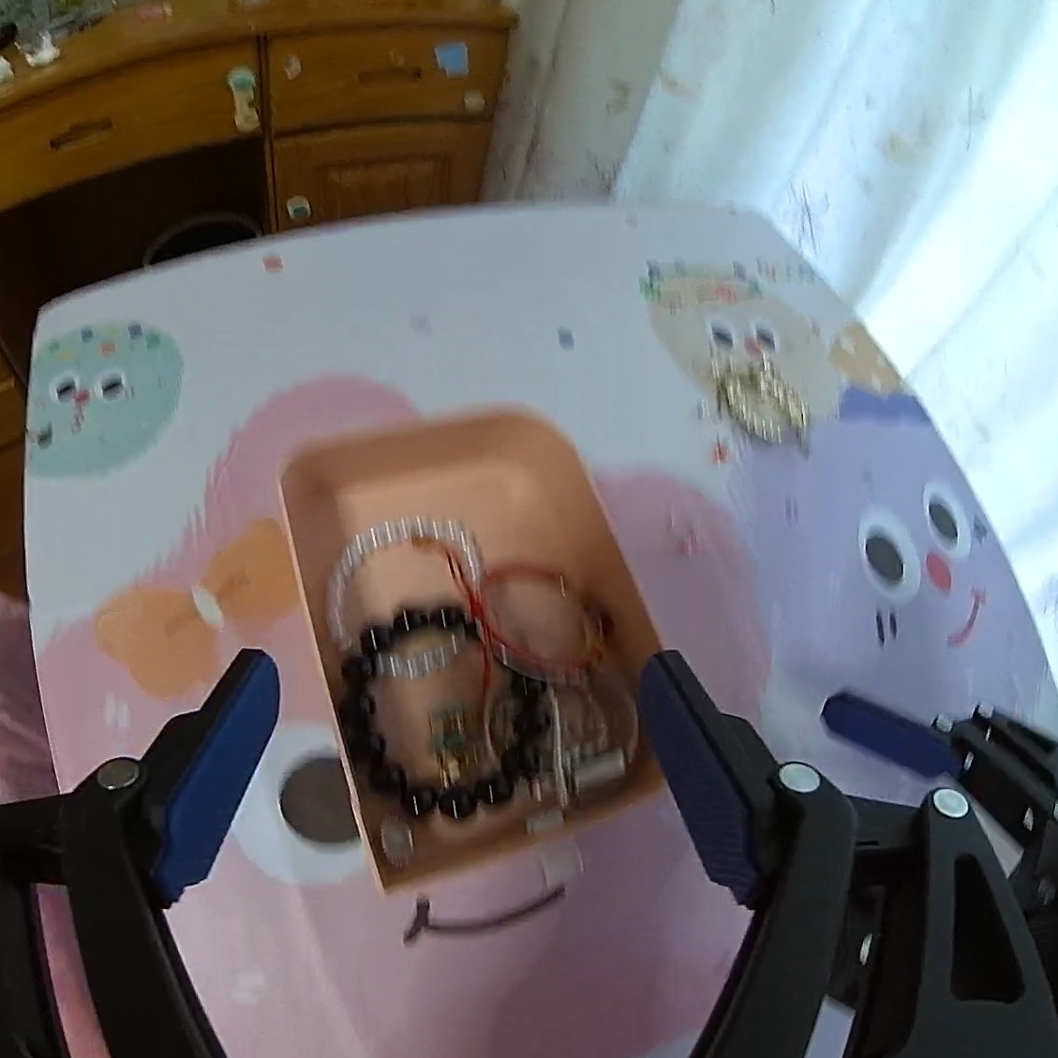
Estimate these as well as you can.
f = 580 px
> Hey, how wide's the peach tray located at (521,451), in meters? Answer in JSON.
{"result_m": 0.134}
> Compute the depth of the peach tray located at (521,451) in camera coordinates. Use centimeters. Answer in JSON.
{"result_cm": 27.5}
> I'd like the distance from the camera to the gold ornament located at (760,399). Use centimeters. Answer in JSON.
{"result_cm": 34.7}
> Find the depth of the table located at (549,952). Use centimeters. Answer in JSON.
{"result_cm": 18.9}
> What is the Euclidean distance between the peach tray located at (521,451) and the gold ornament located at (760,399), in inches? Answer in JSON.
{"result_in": 7.7}
